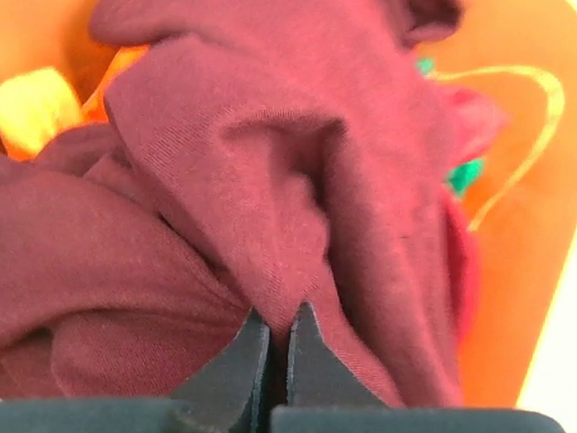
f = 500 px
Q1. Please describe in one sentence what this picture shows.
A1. The picture shows a gripper at a crumpled piece of maroon fabric, with other brightly coloured items and an orange surface behind it.

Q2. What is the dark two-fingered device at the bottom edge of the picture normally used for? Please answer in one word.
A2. Grasping

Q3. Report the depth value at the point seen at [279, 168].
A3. 145 mm

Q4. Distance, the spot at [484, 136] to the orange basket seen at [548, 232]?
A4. 58 mm

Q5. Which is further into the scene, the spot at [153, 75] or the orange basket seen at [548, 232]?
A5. the orange basket seen at [548, 232]

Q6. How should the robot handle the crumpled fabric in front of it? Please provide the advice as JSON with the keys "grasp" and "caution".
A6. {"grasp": "Pinch a raised fold firmly between the two fingers and lift slowly.", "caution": "Avoid snagging the fabric or dragging neighbouring items along with it."}

